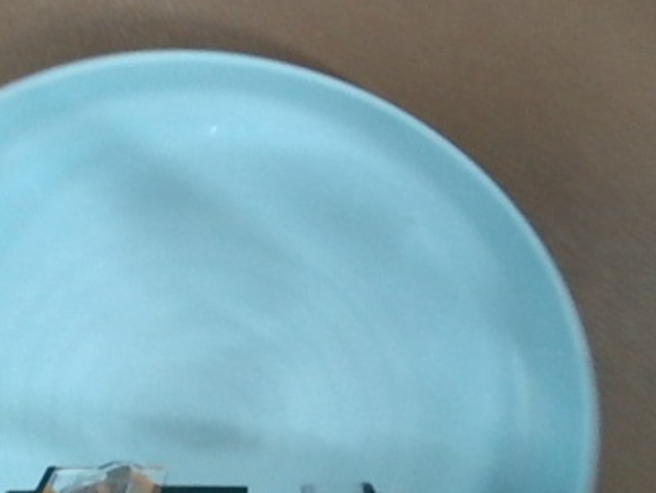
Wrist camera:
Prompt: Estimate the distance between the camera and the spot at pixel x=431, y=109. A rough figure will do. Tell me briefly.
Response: Roughly 18 cm from the viewpoint.

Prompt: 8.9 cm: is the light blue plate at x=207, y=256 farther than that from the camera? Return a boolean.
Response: True

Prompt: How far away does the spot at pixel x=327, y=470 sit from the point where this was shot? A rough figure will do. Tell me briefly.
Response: Looks like 19 cm.

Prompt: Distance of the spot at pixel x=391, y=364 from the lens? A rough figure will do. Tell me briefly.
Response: About 19 cm from the camera.

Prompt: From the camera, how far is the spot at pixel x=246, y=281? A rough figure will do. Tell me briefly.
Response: Depth: 18 cm.

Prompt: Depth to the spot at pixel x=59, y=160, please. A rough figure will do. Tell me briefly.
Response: 17 cm or so.

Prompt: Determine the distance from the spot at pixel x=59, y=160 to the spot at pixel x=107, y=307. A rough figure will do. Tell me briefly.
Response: ~4 cm

